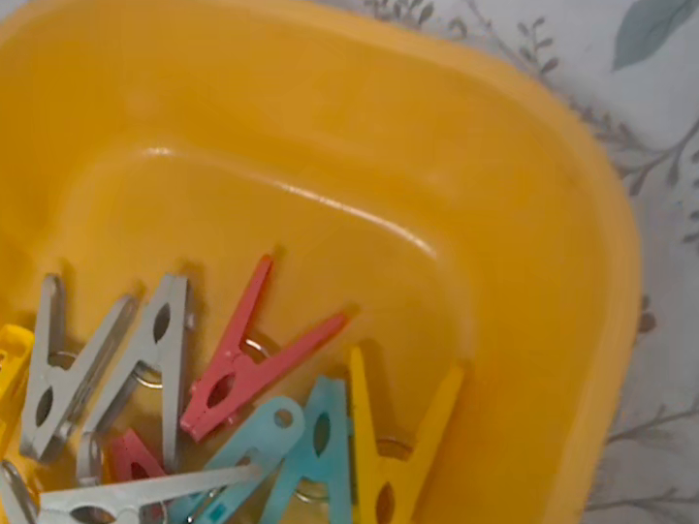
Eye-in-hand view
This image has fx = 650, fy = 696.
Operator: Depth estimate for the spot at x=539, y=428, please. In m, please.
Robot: 0.154
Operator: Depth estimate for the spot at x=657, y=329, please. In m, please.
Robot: 0.218
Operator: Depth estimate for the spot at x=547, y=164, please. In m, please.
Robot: 0.165
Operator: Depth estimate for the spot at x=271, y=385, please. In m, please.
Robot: 0.193
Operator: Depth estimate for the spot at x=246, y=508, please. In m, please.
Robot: 0.177
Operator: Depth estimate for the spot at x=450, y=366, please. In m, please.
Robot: 0.206
